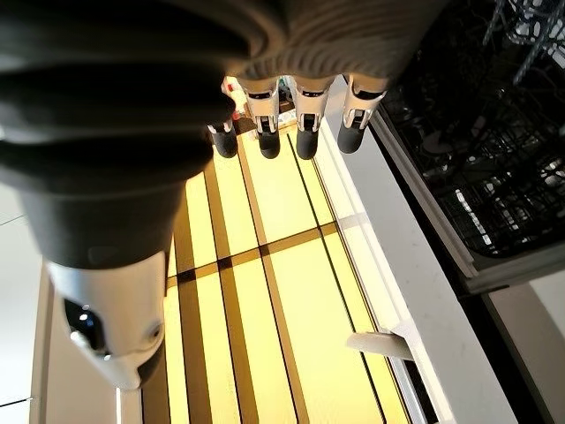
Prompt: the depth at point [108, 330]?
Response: 3 inches

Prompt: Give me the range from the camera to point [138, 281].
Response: 3 inches

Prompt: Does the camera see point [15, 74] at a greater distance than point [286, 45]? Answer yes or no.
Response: no

